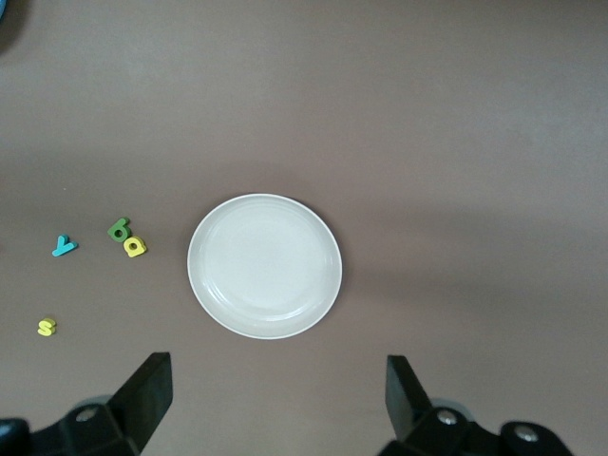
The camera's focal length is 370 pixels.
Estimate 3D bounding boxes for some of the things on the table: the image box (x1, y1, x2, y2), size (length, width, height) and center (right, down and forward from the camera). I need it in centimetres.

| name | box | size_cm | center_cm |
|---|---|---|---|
| white plate | [187, 194, 342, 339] | [19.3, 19.3, 2.0] | [-5.1, 5.3, 48.6] |

